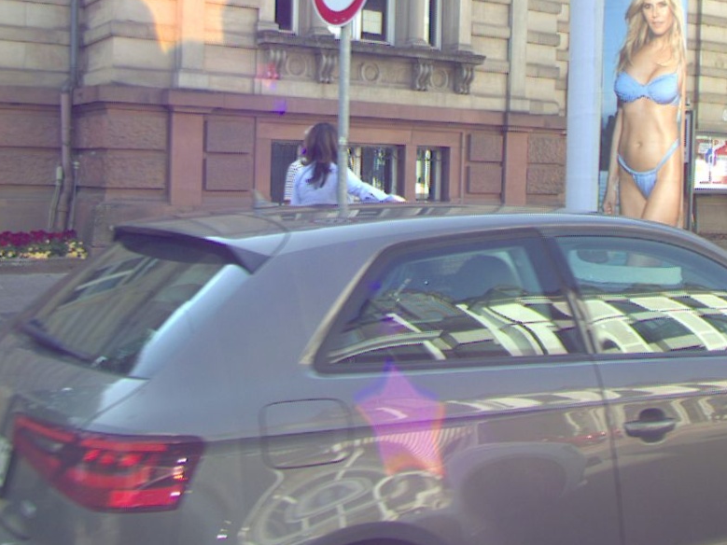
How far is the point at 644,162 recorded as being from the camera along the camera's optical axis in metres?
9.30

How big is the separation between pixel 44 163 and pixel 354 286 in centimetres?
1030

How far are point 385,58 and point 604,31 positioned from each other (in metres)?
4.18

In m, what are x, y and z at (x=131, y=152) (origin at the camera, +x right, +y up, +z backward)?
(-2.82, 1.40, -10.95)

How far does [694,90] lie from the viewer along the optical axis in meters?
18.4

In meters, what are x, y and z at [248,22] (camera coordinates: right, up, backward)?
(-1.48, 3.09, -11.60)

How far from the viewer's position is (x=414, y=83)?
42.4 feet

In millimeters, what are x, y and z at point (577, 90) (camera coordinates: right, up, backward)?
(2211, 1814, -9501)

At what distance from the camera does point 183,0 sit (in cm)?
1101

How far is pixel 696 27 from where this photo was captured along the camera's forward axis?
59.9ft

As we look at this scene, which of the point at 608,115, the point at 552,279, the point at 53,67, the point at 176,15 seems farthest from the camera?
the point at 53,67

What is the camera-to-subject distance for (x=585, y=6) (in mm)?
9323

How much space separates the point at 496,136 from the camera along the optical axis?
1396 centimetres

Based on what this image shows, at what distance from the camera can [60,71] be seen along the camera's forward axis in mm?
11675

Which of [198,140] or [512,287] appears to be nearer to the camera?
[512,287]

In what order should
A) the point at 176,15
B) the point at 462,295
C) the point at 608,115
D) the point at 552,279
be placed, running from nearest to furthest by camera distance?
the point at 552,279 < the point at 462,295 < the point at 608,115 < the point at 176,15

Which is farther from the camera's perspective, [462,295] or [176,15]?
[176,15]

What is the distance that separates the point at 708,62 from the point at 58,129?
1309 centimetres

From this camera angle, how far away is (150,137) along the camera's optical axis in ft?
36.2

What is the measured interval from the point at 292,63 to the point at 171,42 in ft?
5.56

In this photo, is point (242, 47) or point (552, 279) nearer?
point (552, 279)

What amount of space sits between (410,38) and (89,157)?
15.7 feet

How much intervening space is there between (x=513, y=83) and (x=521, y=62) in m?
0.50
